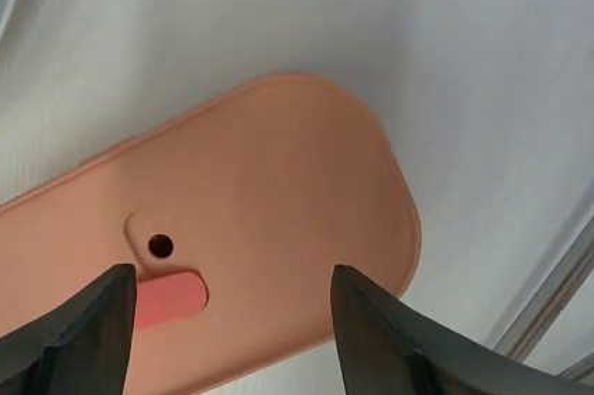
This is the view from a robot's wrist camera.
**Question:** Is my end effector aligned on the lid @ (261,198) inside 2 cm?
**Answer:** no

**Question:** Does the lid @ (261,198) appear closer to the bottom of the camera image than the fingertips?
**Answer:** No.

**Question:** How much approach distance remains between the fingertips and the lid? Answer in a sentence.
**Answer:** Along where the gripper points, the separation between its tips and the lid is 5.3 cm.

